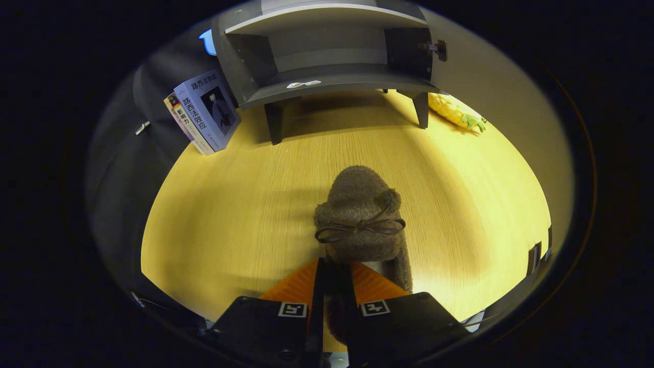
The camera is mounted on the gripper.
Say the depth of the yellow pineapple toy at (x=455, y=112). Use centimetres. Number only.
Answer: 28.2
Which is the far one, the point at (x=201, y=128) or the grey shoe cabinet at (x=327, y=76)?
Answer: point at (x=201, y=128)
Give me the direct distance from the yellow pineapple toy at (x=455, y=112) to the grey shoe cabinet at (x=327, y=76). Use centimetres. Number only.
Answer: 31.6
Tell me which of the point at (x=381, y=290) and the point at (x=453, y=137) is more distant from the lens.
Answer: point at (x=453, y=137)
